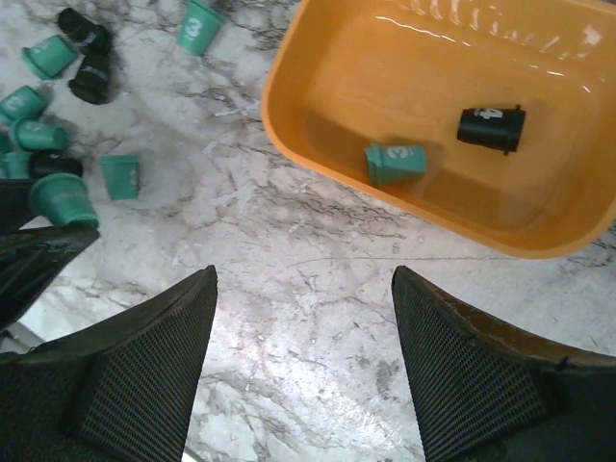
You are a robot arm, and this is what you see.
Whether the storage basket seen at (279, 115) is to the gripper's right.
No
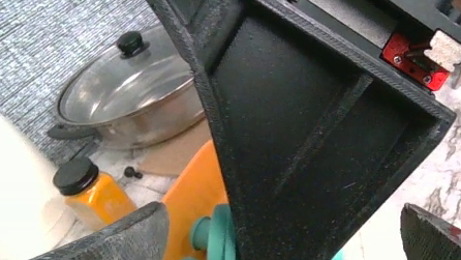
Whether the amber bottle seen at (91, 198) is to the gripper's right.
No
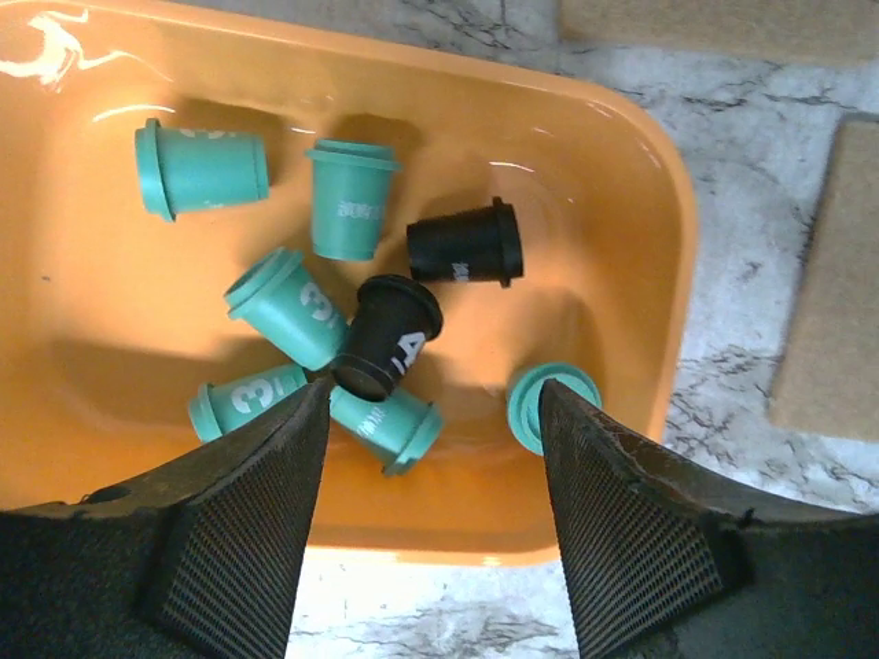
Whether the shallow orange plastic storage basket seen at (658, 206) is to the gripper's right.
Yes
